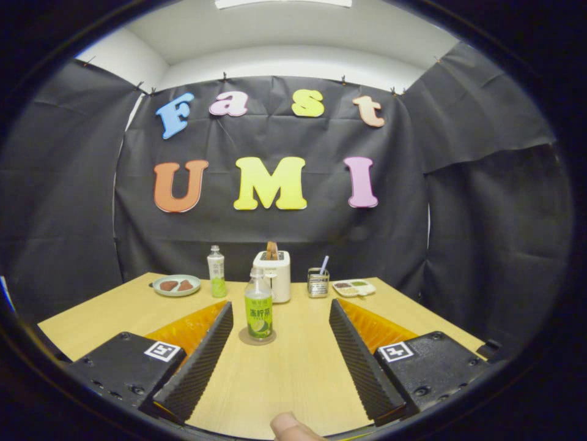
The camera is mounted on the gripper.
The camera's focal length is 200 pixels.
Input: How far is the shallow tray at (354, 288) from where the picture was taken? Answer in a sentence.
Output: Measured from the camera, the shallow tray at (354, 288) is 0.703 m away.
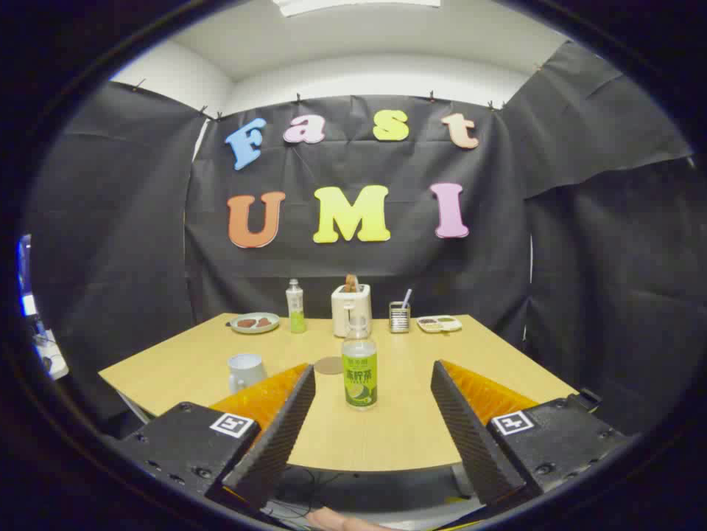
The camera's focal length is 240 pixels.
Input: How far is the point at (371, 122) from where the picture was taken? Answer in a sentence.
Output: Measured from the camera, the point at (371, 122) is 1.056 m away.
